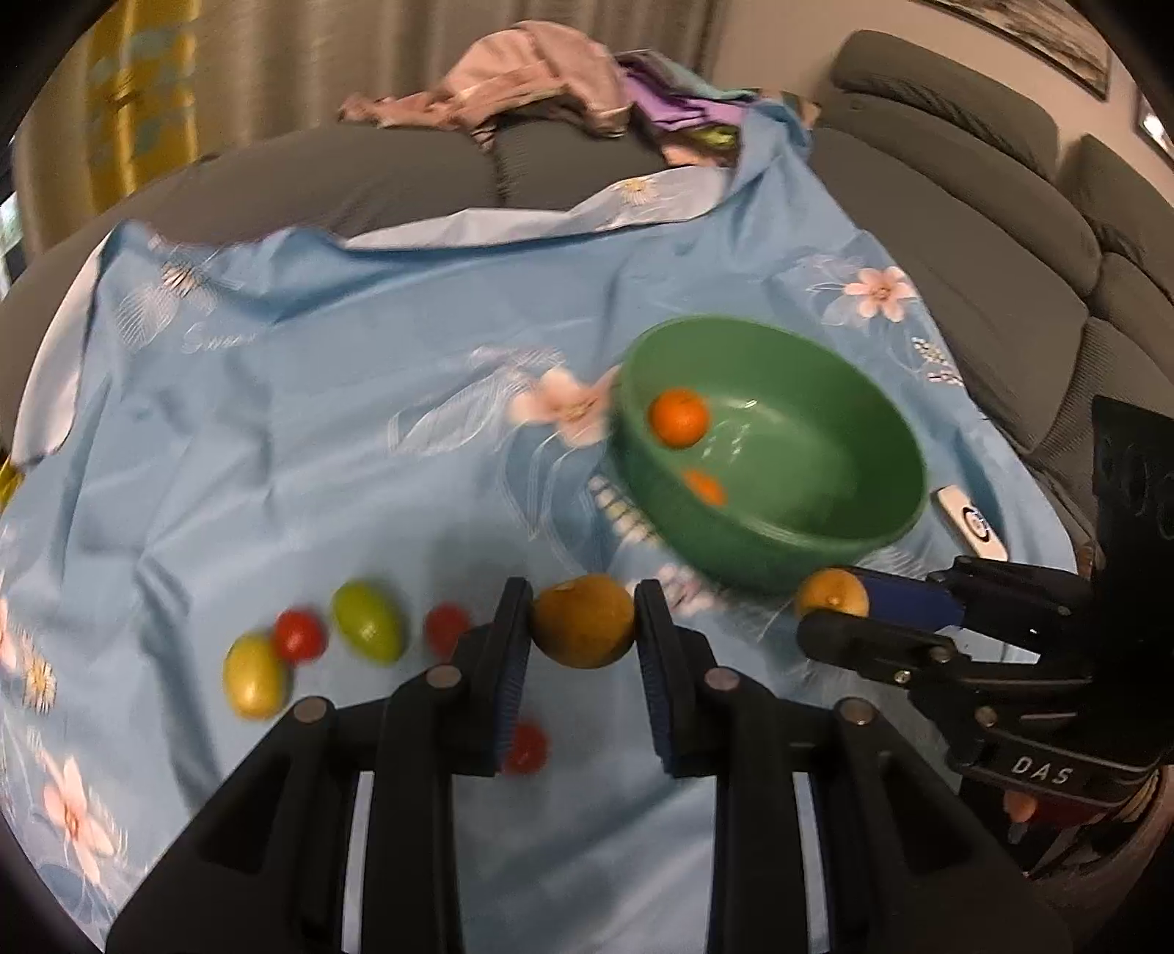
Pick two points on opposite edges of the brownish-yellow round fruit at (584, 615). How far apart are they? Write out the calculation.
Physical span ≈ 2.3 cm
Opposite edges: (584, 576), (584, 668)
Span in the image = 668 - 576 = 92 px
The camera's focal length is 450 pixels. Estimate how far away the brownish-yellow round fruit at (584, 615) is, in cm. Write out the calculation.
Distance from the camera = focal length × physical span / span in the image = 450 × 2.3 / 92 = 11.2 cm
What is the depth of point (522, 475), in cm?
26.2
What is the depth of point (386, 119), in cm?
37.4
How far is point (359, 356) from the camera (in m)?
0.347
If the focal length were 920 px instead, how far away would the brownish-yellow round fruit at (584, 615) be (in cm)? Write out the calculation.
Distance from the camera = focal length × physical span / span in the image = 920 × 2.3 / 92 = 23.0 cm
